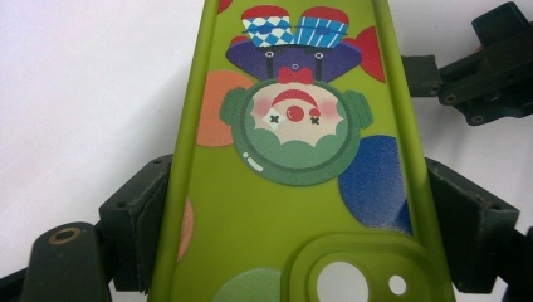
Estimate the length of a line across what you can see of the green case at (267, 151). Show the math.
True size ≈ 6.9 cm
Opposite edges: (175, 151), (421, 151)
Apparent size = 421 - 175 = 246 px
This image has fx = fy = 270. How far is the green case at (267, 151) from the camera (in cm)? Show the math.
Distance = focal length × true size / apparent size = 270 × 6.9 / 246 = 7.6 cm
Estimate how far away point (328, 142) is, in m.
0.08
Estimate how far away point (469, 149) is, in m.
0.19
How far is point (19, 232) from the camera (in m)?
0.15
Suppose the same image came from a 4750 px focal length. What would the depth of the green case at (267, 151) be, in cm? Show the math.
Distance = focal length × true size / apparent size = 4750 × 6.9 / 246 = 133.2 cm
